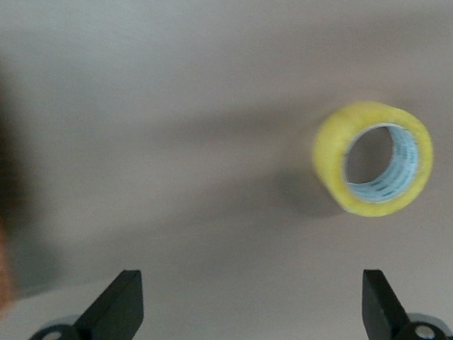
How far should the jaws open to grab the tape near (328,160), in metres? 0.111 metres wide.
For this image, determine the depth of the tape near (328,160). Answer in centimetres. The depth is 35.8 centimetres.
